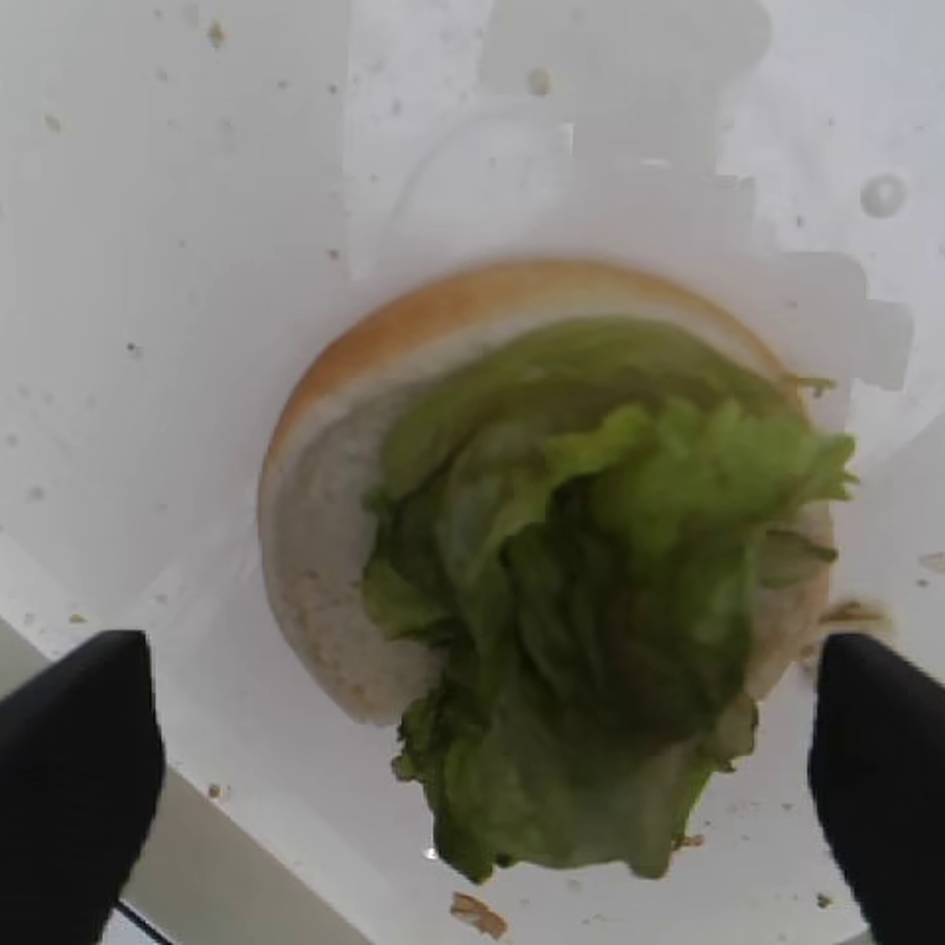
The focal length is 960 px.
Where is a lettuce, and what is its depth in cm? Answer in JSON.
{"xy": [589, 497], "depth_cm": 11.6}
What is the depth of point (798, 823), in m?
0.184
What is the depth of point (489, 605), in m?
0.120
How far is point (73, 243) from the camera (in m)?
0.159
